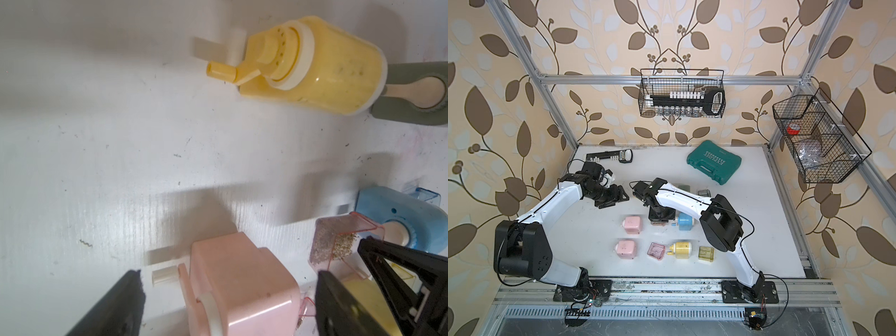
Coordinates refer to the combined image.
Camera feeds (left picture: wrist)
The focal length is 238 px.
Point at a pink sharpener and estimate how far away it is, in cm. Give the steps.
Location: (243, 297)
Endpoints: (187, 308), (299, 287)
Size in pixels = sqrt((299 - 187)^2 + (308 - 287)^2) = 114 px
Actual size: about 7.9 cm
Distance = focal length * actual size / size in pixels = 238 * 7.9 / 114 = 16.5 cm
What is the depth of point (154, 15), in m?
0.156
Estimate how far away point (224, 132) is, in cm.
19.8
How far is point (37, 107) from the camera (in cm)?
14.0
